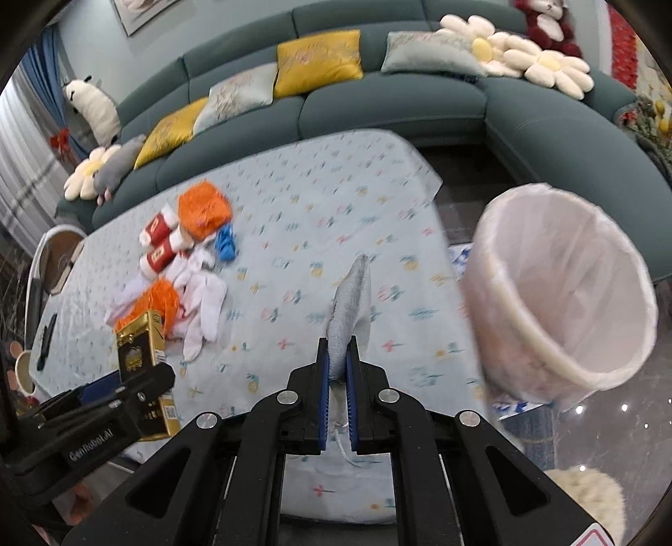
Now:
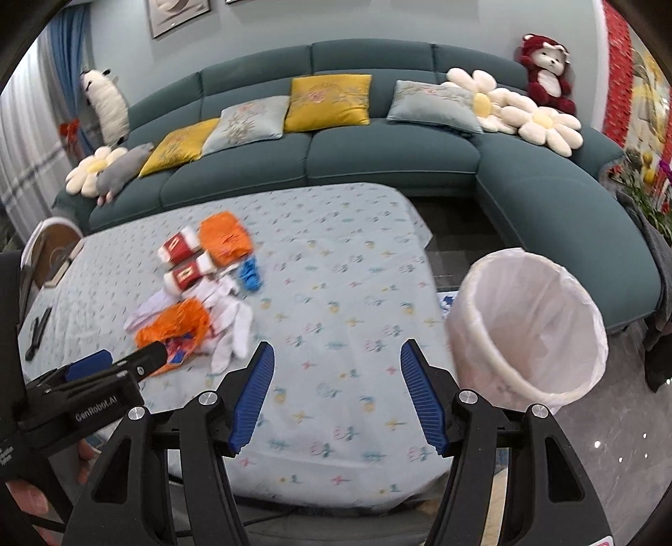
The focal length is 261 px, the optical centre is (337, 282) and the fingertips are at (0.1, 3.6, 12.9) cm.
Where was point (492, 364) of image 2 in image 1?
[522, 333]
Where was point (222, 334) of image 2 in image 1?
[193, 314]
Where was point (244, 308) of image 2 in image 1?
[213, 283]
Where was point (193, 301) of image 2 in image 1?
[162, 282]
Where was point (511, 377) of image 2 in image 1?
[547, 351]
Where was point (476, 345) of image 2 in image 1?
[501, 307]
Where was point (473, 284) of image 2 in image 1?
[492, 227]
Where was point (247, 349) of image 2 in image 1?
[217, 330]
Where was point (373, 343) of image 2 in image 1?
[364, 311]
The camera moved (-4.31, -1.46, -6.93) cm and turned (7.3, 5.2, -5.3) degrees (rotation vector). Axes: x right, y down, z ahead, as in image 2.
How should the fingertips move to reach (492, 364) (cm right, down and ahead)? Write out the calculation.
In image 1: (522, 333)
Lens distortion: too large to triangulate
Estimated depth: about 23.6 cm
Right of the camera: about 16.7 cm
Down from the camera: about 8.9 cm
Offset = (right, down, depth) - fingertips = (16.7, 8.9, 23.6) - (0.1, 3.6, 12.9) = (16.6, 5.3, 10.7) cm
Between the fingers? no
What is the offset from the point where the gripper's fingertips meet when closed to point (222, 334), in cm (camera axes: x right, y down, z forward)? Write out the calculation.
In image 1: (193, 314)
Lens distortion: too large to triangulate
Estimated depth: about 31.5 cm
Right of the camera: about -15.1 cm
Down from the camera: about 6.8 cm
Offset = (right, down, depth) - fingertips = (-15.1, 6.8, 31.5) - (0.1, 3.6, 12.9) = (-15.2, 3.2, 18.6) cm
Between the fingers? no
